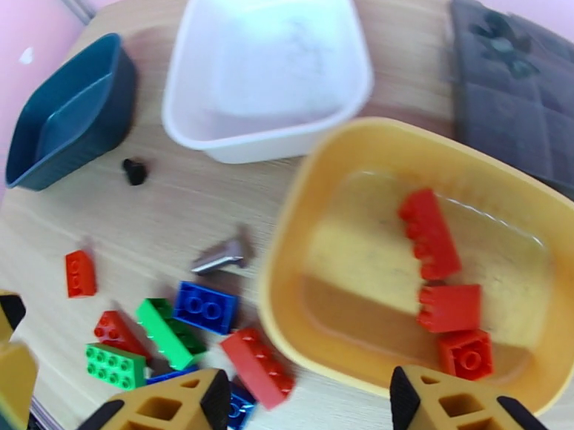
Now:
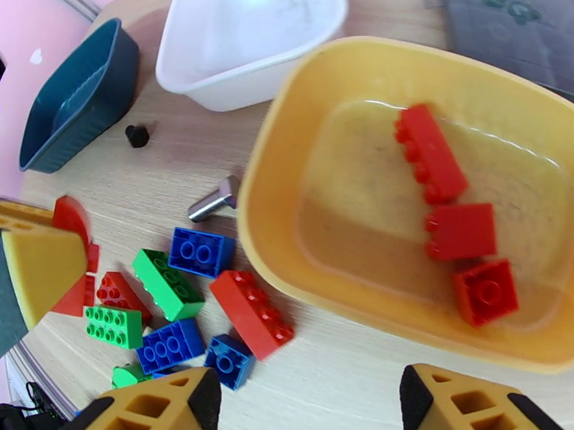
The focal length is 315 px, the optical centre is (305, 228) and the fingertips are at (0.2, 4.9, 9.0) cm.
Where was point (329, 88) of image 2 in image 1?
[342, 162]
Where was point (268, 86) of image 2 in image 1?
[280, 149]
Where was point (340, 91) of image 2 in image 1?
[351, 163]
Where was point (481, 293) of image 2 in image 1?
[464, 361]
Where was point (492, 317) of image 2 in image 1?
[471, 379]
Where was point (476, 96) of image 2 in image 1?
[478, 182]
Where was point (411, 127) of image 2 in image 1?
[416, 209]
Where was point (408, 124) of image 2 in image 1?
[413, 206]
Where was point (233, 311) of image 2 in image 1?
[242, 367]
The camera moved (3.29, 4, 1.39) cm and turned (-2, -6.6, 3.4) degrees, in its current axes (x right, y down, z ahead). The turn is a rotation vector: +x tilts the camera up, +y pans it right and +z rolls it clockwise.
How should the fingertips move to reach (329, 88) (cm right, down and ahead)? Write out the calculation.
Match in image 1: (342, 162)
Lens distortion: too large to triangulate
Estimated depth: about 20.5 cm
Right of the camera: about 1.7 cm
Down from the camera: about -9.9 cm
From the fingertips = (right, down, depth) - fingertips = (1.7, -9.9, 20.5) - (0.2, 4.9, 9.0) = (1.5, -14.8, 11.5) cm
Between the fingers? no
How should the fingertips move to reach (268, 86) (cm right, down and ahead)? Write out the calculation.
Match in image 1: (280, 149)
Lens distortion: too large to triangulate
Estimated depth: about 21.8 cm
Right of the camera: about -2.8 cm
Down from the camera: about -10.8 cm
From the fingertips = (right, down, depth) - fingertips = (-2.8, -10.8, 21.8) - (0.2, 4.9, 9.0) = (-3.0, -15.7, 12.8) cm
Between the fingers? no
